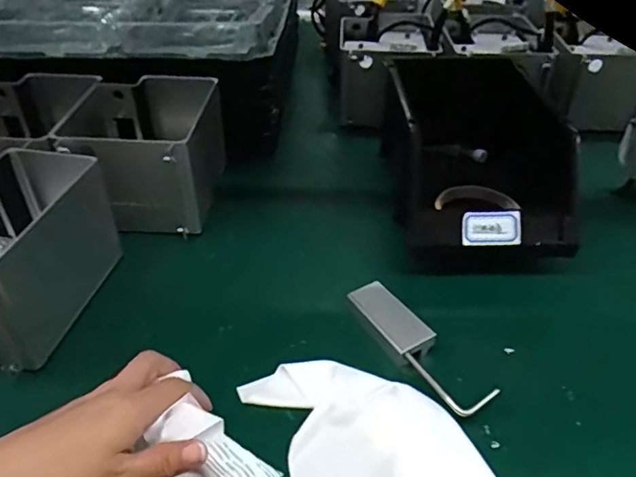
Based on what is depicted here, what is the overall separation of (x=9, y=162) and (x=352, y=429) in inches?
14.42

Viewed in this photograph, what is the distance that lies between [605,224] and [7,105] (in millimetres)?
639

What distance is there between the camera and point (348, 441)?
377 mm

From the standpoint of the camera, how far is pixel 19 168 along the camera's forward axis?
1.598 ft

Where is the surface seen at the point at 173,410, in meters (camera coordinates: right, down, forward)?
(-0.094, 0.111, 0.354)

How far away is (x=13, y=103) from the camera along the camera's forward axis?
577 mm

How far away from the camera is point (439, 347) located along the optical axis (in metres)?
0.453

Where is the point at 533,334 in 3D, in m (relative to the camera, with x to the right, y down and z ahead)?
(0.183, 0.081, 0.462)

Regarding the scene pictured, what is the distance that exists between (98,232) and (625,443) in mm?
456

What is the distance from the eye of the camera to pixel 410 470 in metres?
0.360

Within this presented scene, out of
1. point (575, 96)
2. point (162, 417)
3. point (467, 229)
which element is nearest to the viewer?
point (162, 417)

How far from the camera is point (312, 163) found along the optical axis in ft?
2.627

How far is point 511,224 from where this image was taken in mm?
486

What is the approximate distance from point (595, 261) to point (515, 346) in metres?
0.152

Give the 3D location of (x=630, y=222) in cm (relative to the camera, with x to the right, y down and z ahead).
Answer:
(33.5, -1.7, 58.6)

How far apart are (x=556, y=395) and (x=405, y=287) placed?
158 mm

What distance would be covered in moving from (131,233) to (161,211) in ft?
0.125

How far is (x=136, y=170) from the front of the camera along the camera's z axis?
19.45 inches

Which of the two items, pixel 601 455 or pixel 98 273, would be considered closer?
pixel 601 455

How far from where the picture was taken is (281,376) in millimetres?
421

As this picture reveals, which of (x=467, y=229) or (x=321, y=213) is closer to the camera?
(x=467, y=229)

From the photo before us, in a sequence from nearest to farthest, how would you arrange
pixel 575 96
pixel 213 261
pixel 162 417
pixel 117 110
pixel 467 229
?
pixel 162 417 < pixel 467 229 < pixel 213 261 < pixel 117 110 < pixel 575 96

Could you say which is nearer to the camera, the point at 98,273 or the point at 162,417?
the point at 162,417
